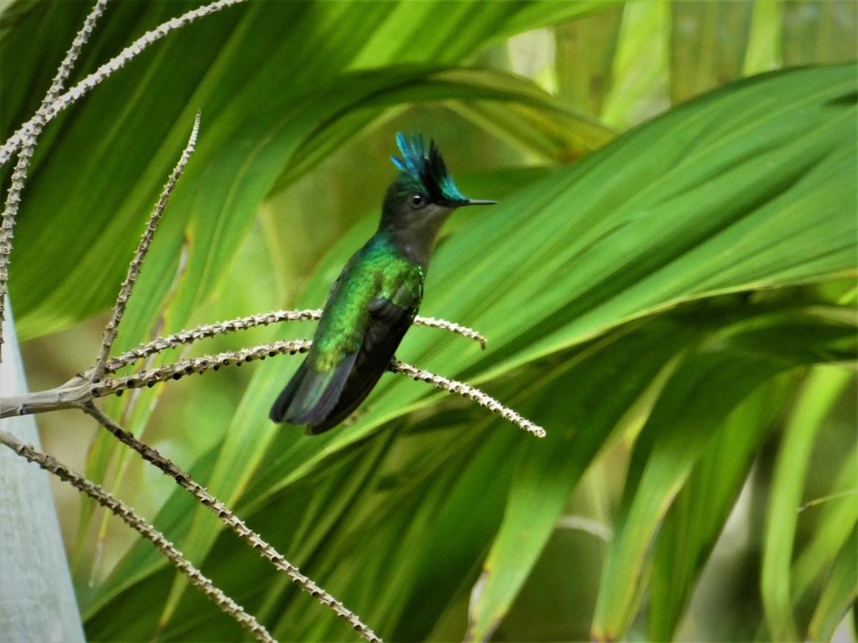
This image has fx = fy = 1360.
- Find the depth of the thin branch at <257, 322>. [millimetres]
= 358
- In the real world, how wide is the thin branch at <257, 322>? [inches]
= 0.1
